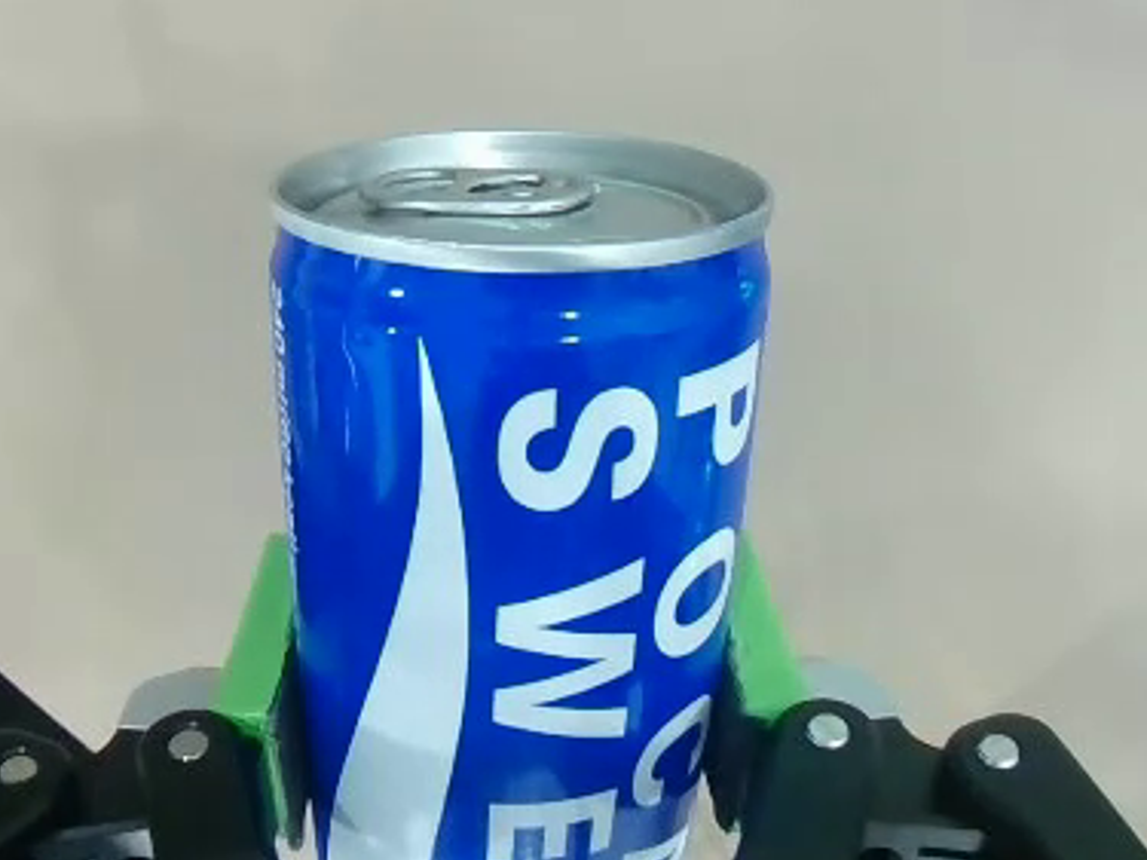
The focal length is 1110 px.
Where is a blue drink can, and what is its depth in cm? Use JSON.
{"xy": [521, 319], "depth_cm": 9.1}
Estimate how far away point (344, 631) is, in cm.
10.7
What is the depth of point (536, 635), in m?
0.100
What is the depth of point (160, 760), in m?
0.100
